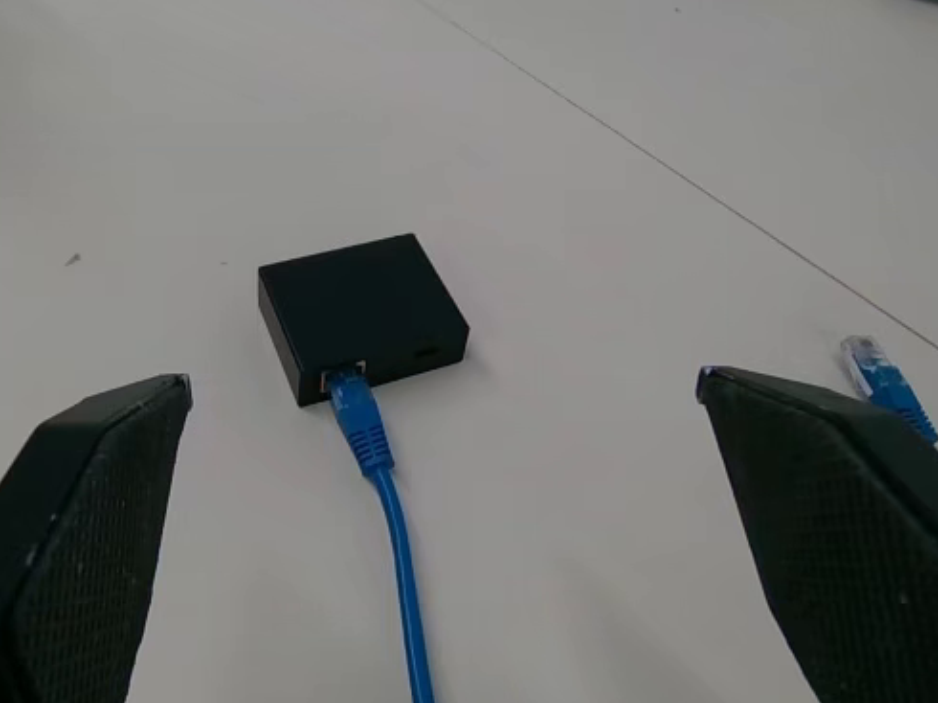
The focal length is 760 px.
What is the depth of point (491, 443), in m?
0.214
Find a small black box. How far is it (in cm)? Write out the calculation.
Position in the image: (370, 307)
Endpoints: (273, 338), (446, 290)
Apparent size = sqrt((446 - 273)^2 + (338 - 290)^2) = 180 px
Actual size ≈ 5.6 cm
Distance from the camera = focal length * actual size / apparent size = 760 * 5.6 / 180 = 23.6 cm
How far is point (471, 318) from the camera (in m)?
0.245
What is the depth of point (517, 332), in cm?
24.4
